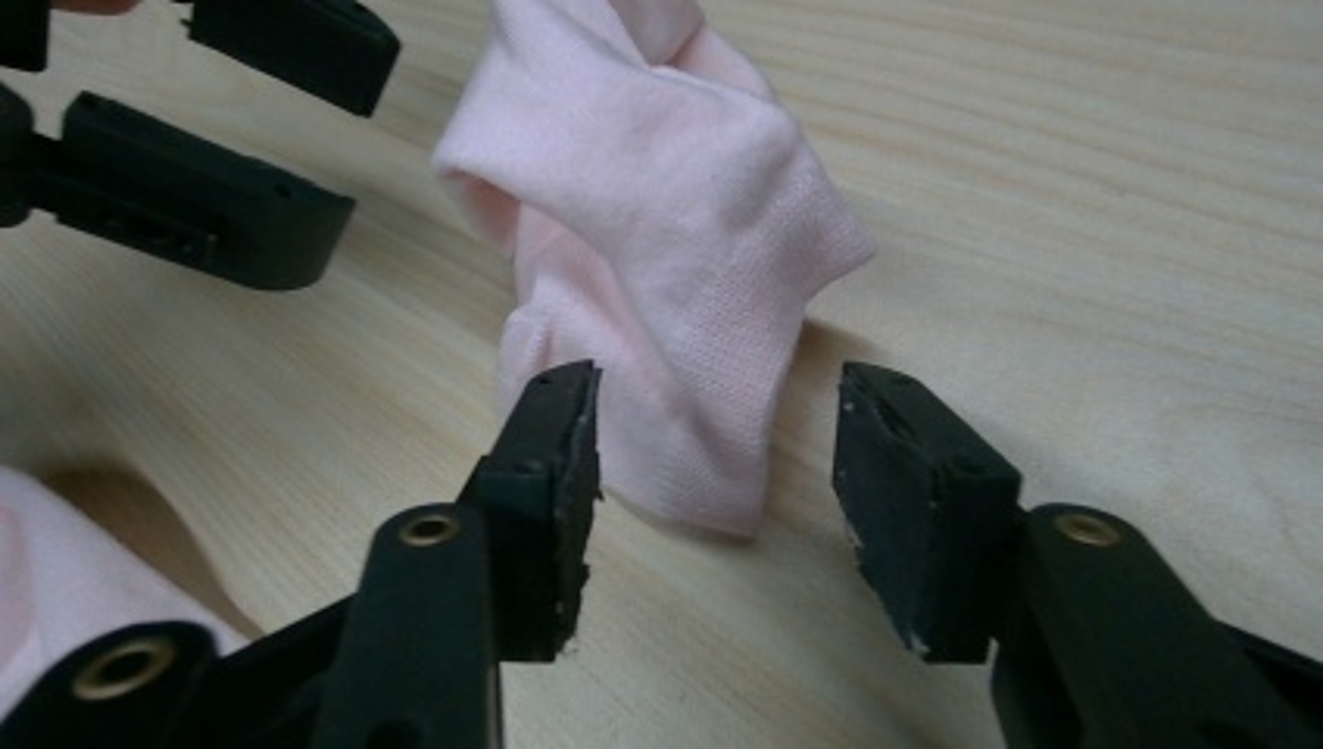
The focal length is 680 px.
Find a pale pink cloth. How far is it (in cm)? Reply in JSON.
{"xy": [625, 163], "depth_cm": 11.1}
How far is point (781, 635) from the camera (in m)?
0.117
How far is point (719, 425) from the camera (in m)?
0.114
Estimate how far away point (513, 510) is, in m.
0.071
